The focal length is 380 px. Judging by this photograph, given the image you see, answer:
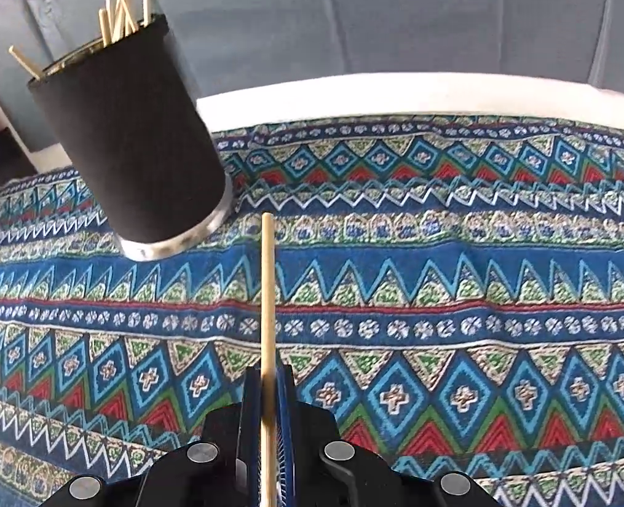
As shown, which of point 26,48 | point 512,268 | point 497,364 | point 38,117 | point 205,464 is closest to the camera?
point 205,464

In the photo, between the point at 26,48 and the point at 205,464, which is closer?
the point at 205,464

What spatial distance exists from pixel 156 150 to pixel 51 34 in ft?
1.288

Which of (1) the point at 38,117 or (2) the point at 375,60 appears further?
(1) the point at 38,117

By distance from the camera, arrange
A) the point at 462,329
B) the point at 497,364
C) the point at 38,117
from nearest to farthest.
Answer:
the point at 497,364 → the point at 462,329 → the point at 38,117

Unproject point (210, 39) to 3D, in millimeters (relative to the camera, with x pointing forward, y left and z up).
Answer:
(406, 116, 271)

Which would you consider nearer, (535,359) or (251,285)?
(535,359)

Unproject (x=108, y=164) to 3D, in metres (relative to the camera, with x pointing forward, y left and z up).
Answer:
(0.223, 0.134, 0.063)

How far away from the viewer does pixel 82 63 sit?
0.559ft

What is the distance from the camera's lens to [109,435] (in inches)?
7.13

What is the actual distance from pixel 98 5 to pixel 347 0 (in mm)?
313

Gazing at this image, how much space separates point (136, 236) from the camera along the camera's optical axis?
27.3 cm

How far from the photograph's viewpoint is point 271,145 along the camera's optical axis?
360 mm

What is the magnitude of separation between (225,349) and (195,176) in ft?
0.429

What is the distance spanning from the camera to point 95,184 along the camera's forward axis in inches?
9.45

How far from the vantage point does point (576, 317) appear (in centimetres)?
19.1

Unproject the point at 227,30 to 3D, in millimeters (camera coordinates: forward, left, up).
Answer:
(396, 92, 276)

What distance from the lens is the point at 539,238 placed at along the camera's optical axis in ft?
0.775

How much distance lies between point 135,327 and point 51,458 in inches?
4.34

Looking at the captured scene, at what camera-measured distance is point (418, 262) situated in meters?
0.239

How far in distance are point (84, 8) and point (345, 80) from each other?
14.20 inches

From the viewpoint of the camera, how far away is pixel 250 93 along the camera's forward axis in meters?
0.459

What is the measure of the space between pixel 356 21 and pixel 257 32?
0.390ft
